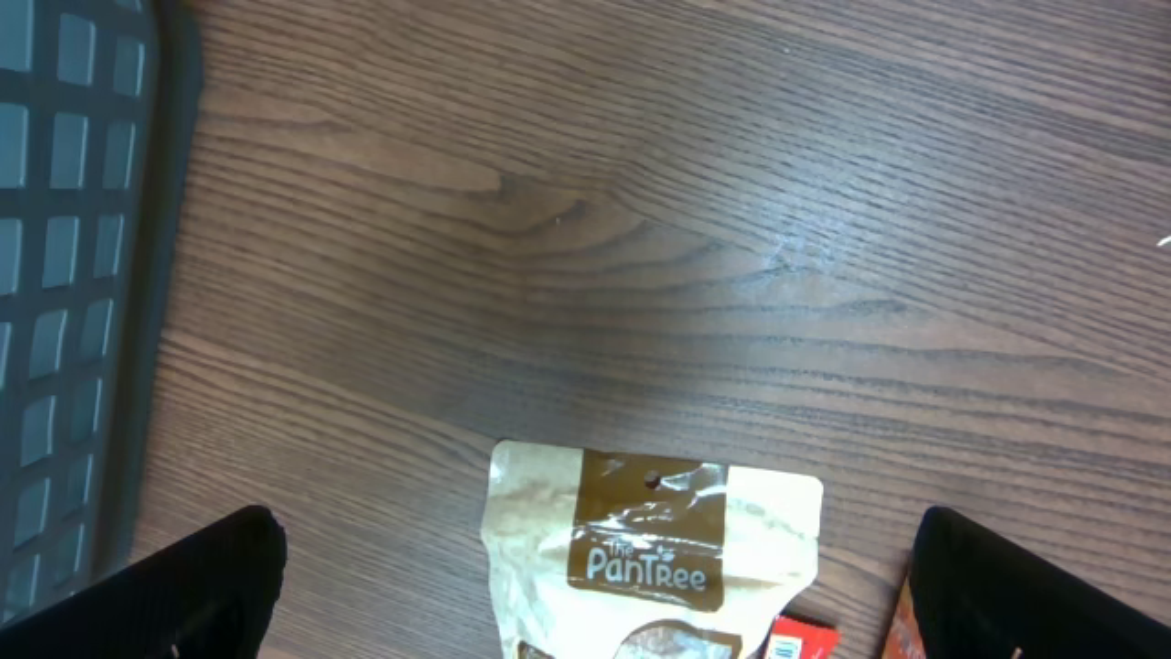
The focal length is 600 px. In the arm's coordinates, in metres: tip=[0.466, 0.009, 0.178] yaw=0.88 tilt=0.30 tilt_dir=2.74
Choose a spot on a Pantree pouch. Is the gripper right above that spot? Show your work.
Pantree pouch: pixel (652, 550)
Going straight down, the gripper lands at: (622, 339)
Error right in the picture: about 0.016 m
Error up in the picture: about -0.093 m
Picture right, in the arm's axes = (cos(yaw), sin(yaw)) = (cos(0.88), sin(0.88)) = (0.637, 0.771)
Picture up, in the arm's axes = (-sin(yaw), cos(yaw)) = (-0.771, 0.637)
Move = error right * picture right + error up * picture up = 0.016 * (0.637, 0.771) + (-0.093) * (-0.771, 0.637) = (0.082, -0.047) m
Goal = tip + move = (0.466, 0.009) + (0.082, -0.047) = (0.548, -0.038) m
Length of the move = sqrt(0.082^2 + (-0.047)^2) = 0.095 m
Lined up (within 0.02 m)? 0.095 >= 0.02, so no
